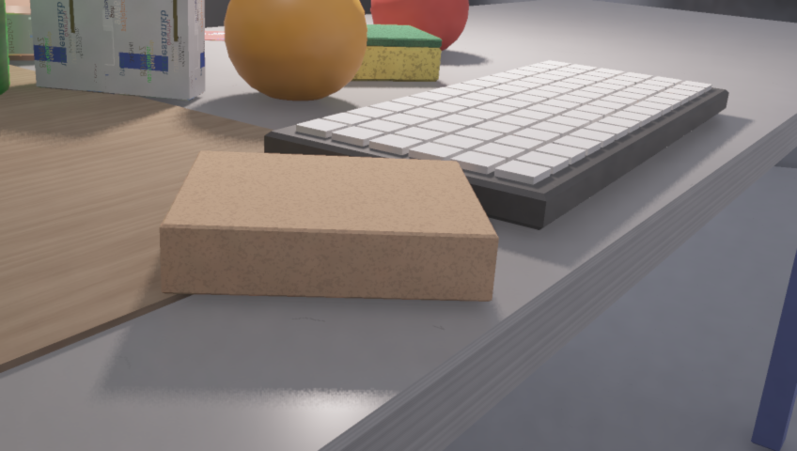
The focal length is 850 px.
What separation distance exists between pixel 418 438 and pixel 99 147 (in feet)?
0.76

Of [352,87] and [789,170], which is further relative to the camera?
[789,170]

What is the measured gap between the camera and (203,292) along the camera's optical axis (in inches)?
9.40

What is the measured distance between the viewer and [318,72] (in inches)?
18.51

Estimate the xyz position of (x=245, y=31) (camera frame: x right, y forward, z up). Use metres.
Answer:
(-0.083, 0.464, 0.105)

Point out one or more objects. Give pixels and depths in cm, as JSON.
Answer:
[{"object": "keyboard", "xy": [522, 132], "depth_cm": 37.9}]

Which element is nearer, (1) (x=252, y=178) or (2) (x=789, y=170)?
(1) (x=252, y=178)

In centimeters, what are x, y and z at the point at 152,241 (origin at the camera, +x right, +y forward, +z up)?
(-7.9, 27.6, -0.5)

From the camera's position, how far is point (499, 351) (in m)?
0.24

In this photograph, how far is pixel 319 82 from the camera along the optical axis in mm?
476

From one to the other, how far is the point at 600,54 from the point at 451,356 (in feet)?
2.03

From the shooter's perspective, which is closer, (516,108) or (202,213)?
(202,213)

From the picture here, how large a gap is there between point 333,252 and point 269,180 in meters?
0.05

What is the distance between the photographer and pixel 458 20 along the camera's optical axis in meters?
0.68

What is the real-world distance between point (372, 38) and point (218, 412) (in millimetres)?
416

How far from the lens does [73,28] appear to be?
0.47m

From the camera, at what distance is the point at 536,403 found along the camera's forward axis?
148.1cm

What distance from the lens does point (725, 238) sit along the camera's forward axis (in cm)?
237.2
